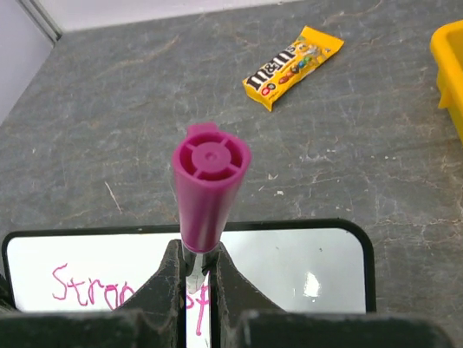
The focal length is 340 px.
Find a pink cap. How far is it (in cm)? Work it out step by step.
Position in the image: (211, 160)
Opposite edges: (174, 176), (233, 199)
Apparent size = √((233 - 174)² + (199 - 176)²) = 63 px
Real size ≈ 1.2 cm
Depth = focal length · real size / apparent size = 340 · 1.2 / 63 = 6.5 cm
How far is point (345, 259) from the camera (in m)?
0.20
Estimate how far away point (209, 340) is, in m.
0.24
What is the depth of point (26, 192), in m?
0.55
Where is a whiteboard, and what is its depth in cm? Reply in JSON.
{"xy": [75, 271], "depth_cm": 27.5}
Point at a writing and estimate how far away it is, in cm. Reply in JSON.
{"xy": [87, 291], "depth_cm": 27.3}
